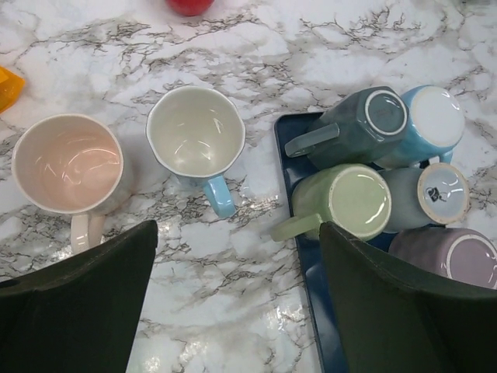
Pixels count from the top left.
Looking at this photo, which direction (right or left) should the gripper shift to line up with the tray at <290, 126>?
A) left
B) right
B)
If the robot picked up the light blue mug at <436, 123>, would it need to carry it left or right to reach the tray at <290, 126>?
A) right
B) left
B)
